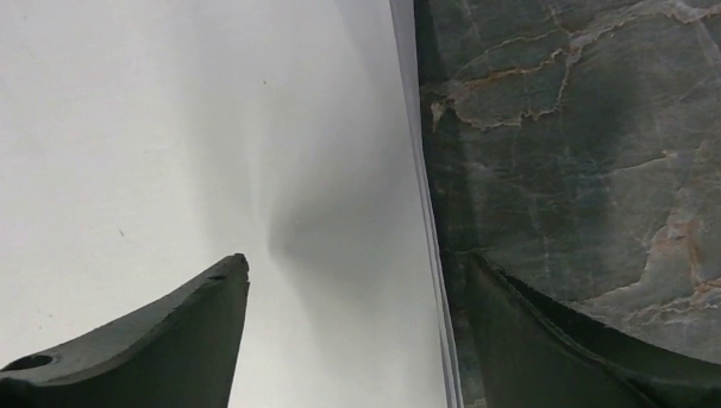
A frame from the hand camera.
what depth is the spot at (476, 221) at 154 mm
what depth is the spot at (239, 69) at 152 mm
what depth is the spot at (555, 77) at 137 mm
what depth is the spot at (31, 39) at 173 mm
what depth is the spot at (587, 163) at 141 mm
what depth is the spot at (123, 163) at 180 mm
